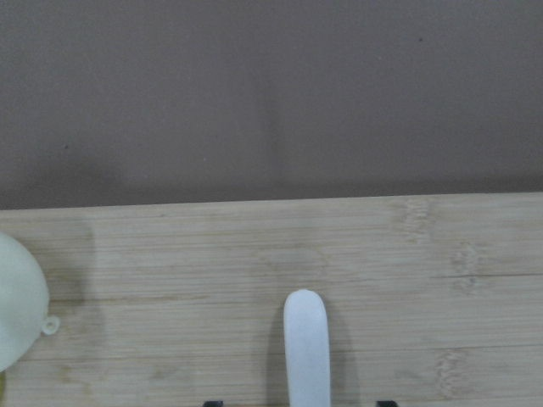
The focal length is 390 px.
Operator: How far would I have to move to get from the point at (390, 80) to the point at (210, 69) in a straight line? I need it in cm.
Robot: 8.1 cm
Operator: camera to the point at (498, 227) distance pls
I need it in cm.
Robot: 16.5 cm
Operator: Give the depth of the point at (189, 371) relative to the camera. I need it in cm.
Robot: 16.7 cm
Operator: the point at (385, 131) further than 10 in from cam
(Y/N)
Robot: N
